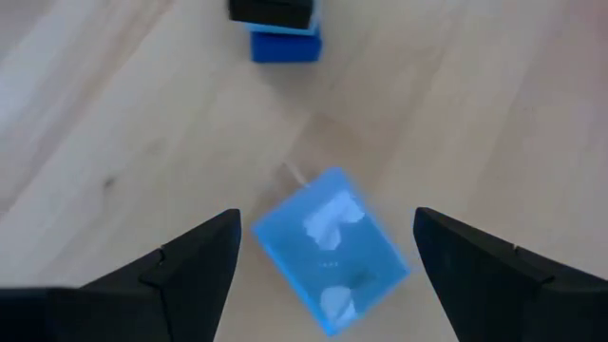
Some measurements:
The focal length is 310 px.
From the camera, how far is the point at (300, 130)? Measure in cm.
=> 15.7 cm.
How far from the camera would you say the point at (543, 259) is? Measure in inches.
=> 2.7 in.
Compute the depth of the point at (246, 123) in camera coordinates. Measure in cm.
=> 15.4 cm.
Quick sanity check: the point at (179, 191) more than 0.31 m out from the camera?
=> No.
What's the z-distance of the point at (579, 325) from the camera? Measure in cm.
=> 5.0 cm.
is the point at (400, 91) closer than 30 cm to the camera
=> Yes.
